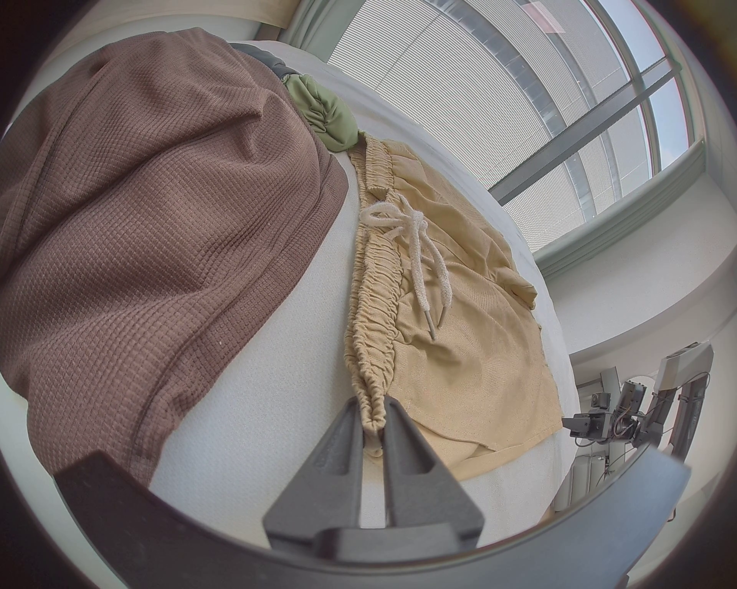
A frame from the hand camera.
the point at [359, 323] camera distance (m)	0.103
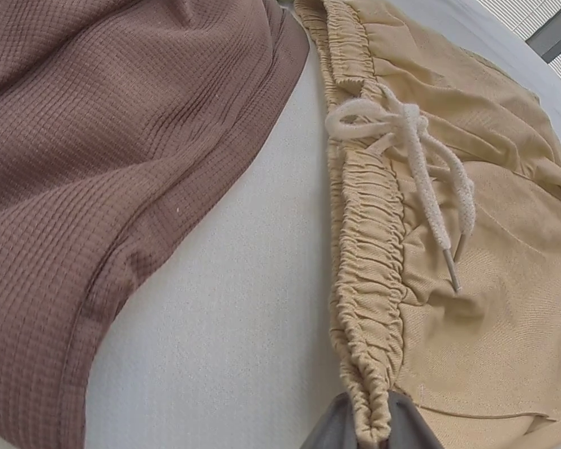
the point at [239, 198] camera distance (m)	0.138
